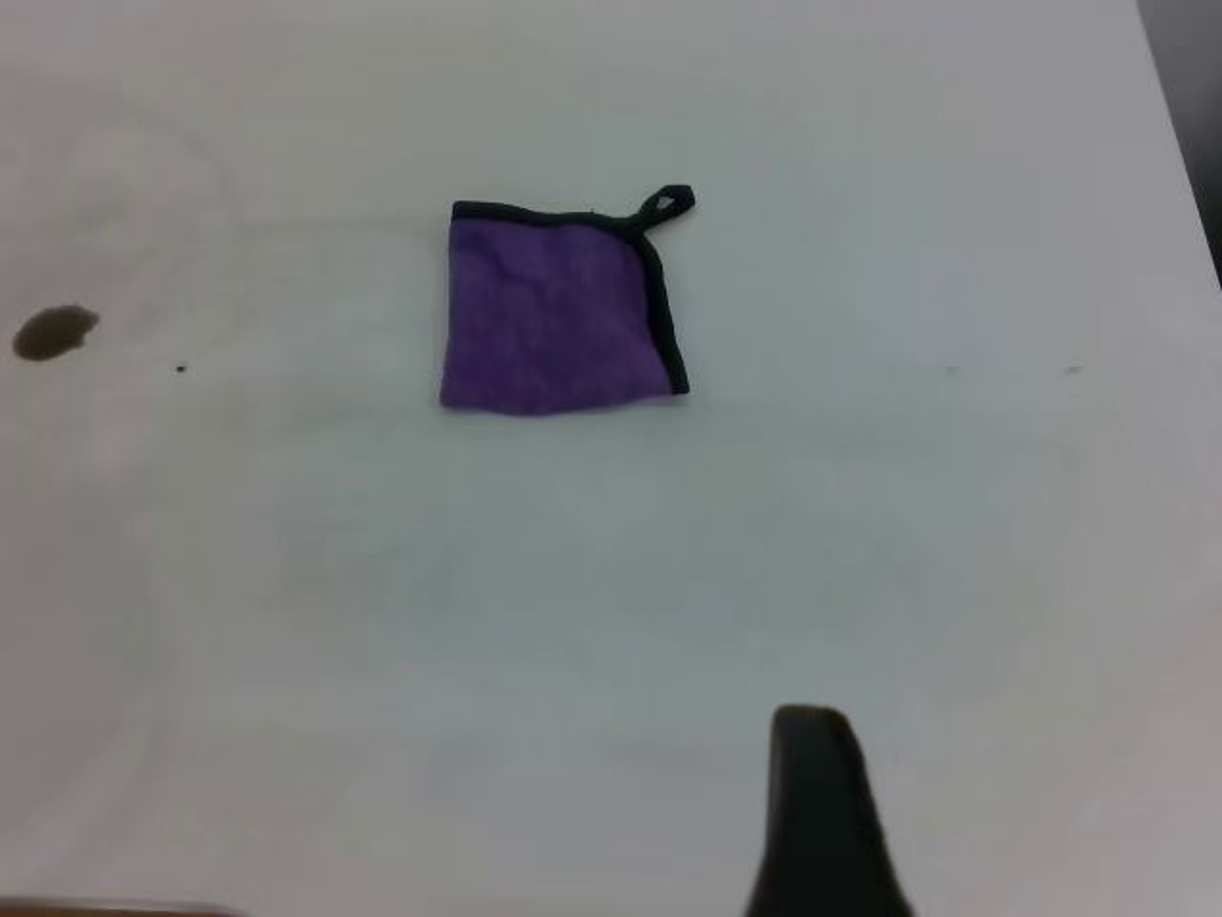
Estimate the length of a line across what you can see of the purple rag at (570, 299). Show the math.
Physical size ≈ 10.6 cm
Edge pixels: (451, 299), (667, 299)
Apparent size = 667 − 451 = 216 px
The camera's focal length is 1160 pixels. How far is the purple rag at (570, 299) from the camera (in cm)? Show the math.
Distance from the camera = focal length × physical size ÷ apparent size = 1160 × 10.6 ÷ 216 = 56.9 cm
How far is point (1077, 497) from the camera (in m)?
0.533
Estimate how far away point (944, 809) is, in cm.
46.5
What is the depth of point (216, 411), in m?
0.548
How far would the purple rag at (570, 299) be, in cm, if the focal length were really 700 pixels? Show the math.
Distance from the camera = focal length × physical size ÷ apparent size = 700 × 10.6 ÷ 216 = 34.4 cm
